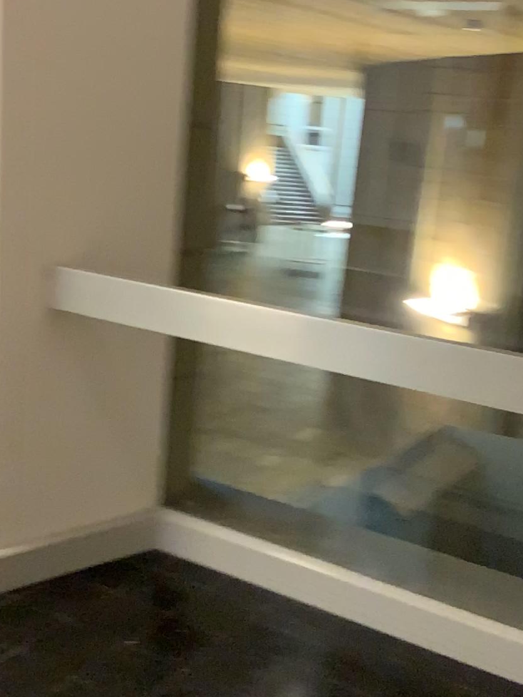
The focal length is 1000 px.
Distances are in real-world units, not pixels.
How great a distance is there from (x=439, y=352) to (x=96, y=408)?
1210 mm

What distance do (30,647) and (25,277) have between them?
1004 mm

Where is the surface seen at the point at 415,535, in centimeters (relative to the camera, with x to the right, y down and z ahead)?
(50, 61, 324)

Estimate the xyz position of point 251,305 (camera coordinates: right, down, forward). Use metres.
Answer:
(-0.03, -0.11, 2.53)

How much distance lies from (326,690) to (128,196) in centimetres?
148

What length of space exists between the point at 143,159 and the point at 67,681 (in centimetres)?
147

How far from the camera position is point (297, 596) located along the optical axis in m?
2.95

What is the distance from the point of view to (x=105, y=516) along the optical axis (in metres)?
3.14

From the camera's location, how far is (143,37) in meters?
2.85

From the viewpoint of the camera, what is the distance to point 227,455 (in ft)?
11.7

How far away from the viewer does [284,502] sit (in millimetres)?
3359

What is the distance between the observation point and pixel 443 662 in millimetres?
2688

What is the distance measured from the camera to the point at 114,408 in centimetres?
308

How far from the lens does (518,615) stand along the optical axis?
2.74 meters

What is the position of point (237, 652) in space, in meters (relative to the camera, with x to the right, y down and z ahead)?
(-0.07, 0.82, 2.67)

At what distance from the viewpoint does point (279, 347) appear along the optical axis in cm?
243
